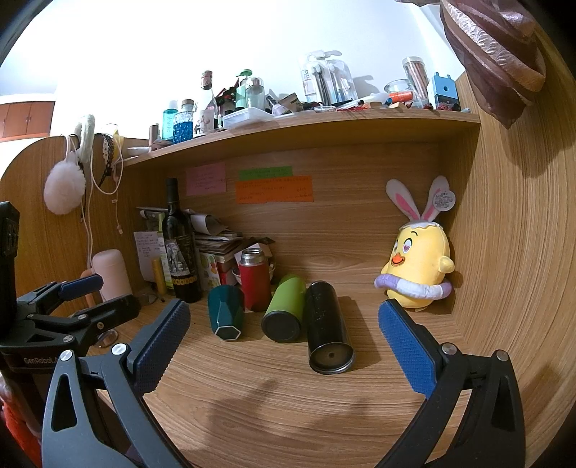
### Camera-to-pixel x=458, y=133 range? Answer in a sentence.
Measured from the camera, pixel x=458, y=133 is 274 millimetres away.

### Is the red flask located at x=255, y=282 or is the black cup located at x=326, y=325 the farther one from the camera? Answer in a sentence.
Between the black cup located at x=326, y=325 and the red flask located at x=255, y=282, the one that lies farther from the camera is the red flask.

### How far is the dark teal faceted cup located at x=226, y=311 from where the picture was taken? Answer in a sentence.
The dark teal faceted cup located at x=226, y=311 has a depth from the camera of 361 millimetres.

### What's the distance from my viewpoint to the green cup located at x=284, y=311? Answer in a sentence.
In camera coordinates, the green cup located at x=284, y=311 has a depth of 340 millimetres.

